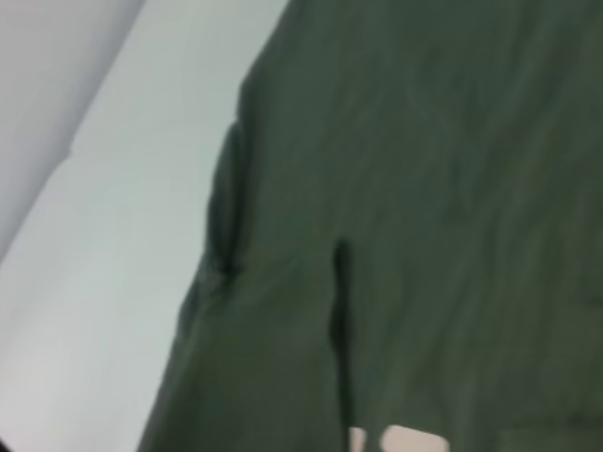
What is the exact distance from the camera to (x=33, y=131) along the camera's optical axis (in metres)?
0.87

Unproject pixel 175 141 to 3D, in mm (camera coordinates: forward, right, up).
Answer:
(660, -98, 67)

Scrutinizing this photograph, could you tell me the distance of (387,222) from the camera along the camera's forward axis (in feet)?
1.32

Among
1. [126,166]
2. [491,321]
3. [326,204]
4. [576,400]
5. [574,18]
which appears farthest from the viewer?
[126,166]

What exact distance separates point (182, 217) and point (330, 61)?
14.7 cm

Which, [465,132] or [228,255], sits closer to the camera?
[465,132]

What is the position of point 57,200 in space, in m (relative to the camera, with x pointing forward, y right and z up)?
(0.795, -0.229, 0.024)

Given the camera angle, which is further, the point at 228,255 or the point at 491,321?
the point at 228,255

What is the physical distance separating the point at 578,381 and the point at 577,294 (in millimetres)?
35

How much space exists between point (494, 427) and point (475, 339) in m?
0.04

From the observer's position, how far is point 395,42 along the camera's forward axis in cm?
49.0

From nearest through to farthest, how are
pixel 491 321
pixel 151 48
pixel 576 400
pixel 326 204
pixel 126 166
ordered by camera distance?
pixel 576 400 < pixel 491 321 < pixel 326 204 < pixel 126 166 < pixel 151 48

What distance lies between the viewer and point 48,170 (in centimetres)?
87.7

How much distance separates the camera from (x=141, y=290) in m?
0.56

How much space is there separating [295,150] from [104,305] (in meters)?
0.19

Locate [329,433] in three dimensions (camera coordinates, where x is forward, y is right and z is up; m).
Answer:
(0.352, 0.012, -0.087)

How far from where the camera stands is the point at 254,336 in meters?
0.43

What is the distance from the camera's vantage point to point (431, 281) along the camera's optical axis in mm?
358

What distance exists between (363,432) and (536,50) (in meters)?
0.19

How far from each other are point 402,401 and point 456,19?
22.4 centimetres

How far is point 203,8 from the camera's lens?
2.566ft

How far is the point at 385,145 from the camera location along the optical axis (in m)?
0.44
